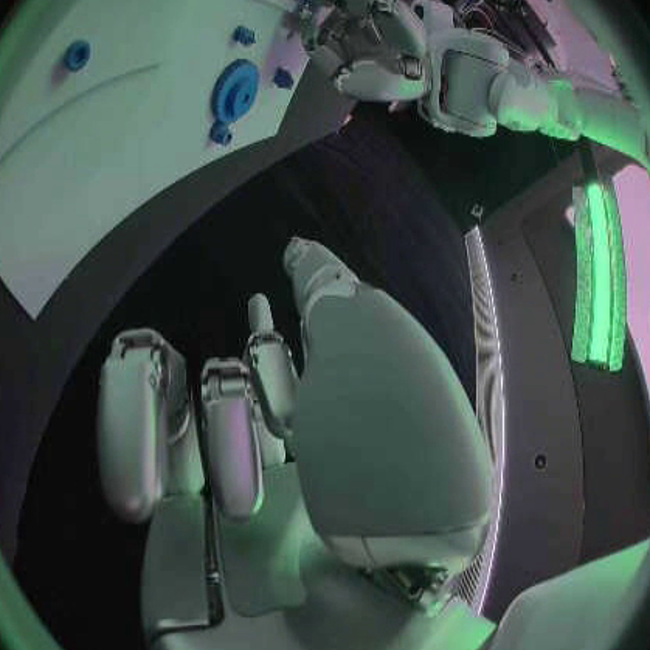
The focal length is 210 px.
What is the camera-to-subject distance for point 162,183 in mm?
165

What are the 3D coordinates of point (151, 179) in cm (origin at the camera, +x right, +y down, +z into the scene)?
(-17.0, -11.9, 14.5)

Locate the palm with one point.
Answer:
(264, 559)

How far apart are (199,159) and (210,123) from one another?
0.132ft

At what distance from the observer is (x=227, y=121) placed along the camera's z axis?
175 millimetres

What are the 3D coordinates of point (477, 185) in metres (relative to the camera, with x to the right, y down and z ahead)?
(1.832, -1.366, 1.940)

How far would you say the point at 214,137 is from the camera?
0.183 m

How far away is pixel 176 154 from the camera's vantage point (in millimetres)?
156

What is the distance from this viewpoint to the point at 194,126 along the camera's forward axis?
15.2 centimetres

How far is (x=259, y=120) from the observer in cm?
24.6

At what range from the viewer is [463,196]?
206.9cm

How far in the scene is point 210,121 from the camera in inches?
6.57
